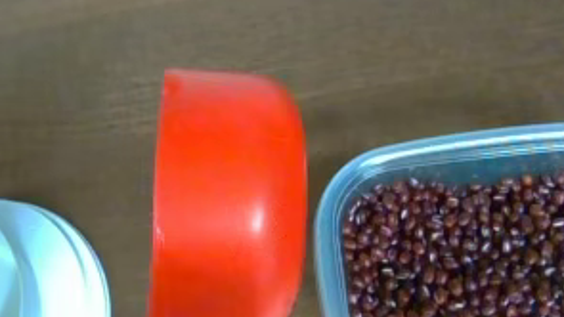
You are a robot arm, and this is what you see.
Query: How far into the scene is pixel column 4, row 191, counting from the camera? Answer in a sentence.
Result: In this image, the depth of pixel column 4, row 191 is roughly 16.0 inches.
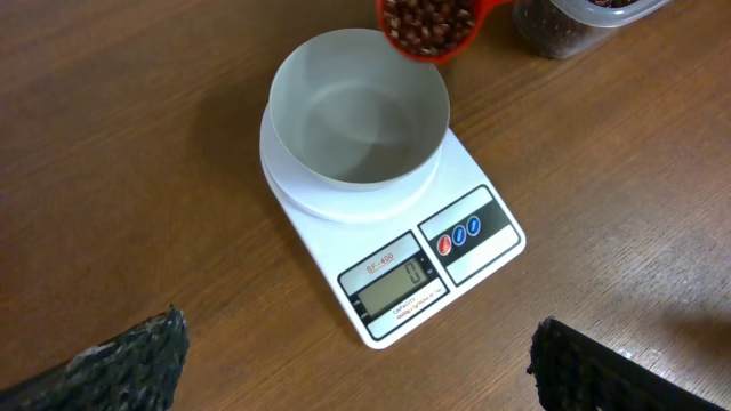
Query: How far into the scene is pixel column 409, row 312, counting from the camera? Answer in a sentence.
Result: In this image, the depth of pixel column 409, row 312 is roughly 10.8 inches.
